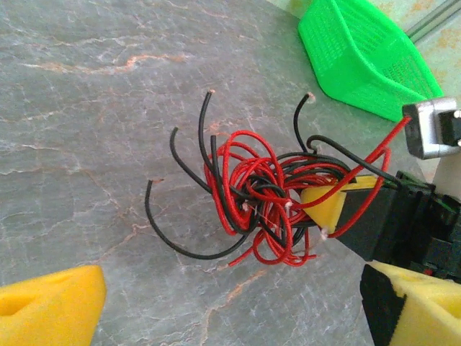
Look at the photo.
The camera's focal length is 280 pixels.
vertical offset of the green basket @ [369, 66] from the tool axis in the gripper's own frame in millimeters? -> Up: 32mm.
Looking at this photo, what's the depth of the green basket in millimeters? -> Approximately 430mm.
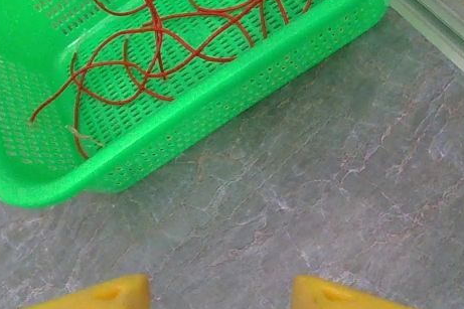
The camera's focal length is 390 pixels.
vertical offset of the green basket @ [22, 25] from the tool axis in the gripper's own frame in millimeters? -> Up: 8mm.
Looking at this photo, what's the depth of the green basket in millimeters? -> Approximately 398mm.
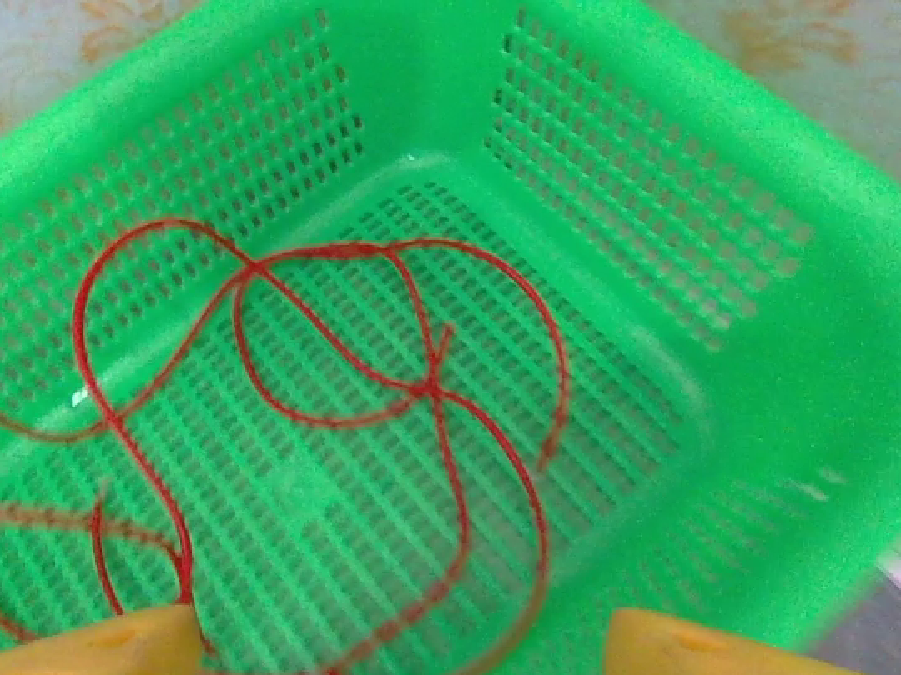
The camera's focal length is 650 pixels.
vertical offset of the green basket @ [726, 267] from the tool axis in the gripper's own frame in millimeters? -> Up: 15mm.
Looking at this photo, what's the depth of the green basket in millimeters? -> Approximately 220mm.
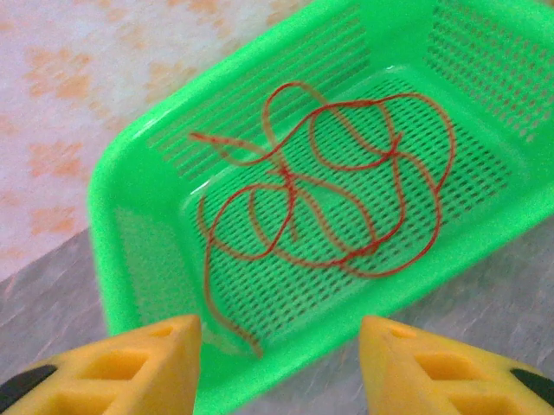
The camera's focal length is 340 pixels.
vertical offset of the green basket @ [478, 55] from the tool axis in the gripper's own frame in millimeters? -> Up: 62mm.
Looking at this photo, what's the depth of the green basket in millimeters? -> Approximately 283mm.
